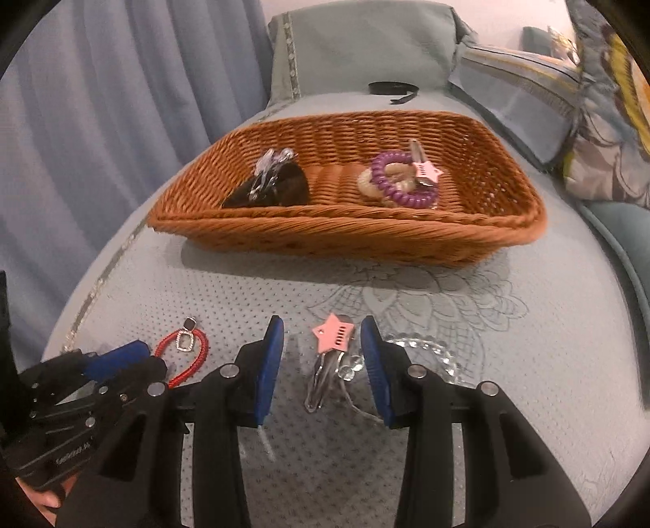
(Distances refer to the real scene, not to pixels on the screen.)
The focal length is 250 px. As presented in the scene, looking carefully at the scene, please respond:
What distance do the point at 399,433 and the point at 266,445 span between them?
0.069 metres

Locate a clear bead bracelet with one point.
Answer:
(431,353)

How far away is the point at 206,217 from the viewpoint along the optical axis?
14.8 cm

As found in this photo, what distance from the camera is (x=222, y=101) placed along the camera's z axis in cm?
66.3

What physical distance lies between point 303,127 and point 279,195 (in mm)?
135

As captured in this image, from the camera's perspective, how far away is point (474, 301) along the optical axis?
0.141 metres

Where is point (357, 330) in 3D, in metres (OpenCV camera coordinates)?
(0.020, 0.039, 0.144)

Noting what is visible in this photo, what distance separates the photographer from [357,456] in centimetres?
9.5

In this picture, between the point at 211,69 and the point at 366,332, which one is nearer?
the point at 366,332

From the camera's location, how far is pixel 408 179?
17.4 cm

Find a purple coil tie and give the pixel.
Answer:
[400, 181]

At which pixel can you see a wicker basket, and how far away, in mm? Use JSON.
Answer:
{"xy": [345, 228], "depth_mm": 117}

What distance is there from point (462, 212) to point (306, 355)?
16.4cm

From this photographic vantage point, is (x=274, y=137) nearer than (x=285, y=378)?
No

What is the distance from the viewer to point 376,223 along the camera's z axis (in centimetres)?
11.2

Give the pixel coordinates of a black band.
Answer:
(392, 88)

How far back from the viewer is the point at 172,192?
0.192 m

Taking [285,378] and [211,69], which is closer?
[285,378]

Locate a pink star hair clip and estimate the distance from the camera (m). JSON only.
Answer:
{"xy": [331, 353], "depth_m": 0.129}

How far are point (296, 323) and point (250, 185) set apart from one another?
0.419 feet

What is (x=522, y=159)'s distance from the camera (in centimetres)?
28.9

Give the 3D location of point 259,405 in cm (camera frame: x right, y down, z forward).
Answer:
(-1.9, 4.2, 6.5)
